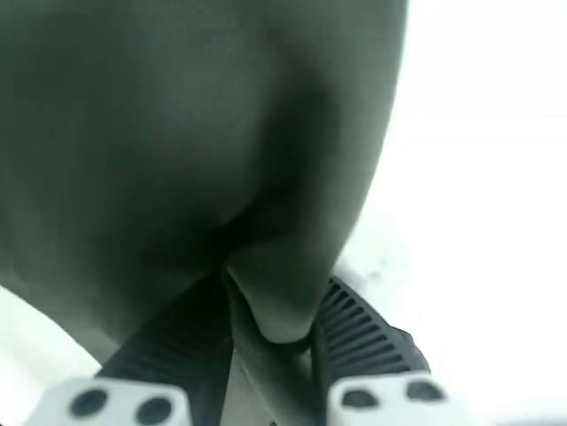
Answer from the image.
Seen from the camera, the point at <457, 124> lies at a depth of 10.5 cm.
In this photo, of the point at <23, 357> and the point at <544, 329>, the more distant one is the point at <23, 357>.
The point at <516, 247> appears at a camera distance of 12.5 cm.
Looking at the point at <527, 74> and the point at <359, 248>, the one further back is the point at <359, 248>.
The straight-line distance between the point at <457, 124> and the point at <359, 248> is 4.9 cm.
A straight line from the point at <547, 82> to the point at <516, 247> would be 5.2 cm long.
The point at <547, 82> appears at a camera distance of 9.6 cm.
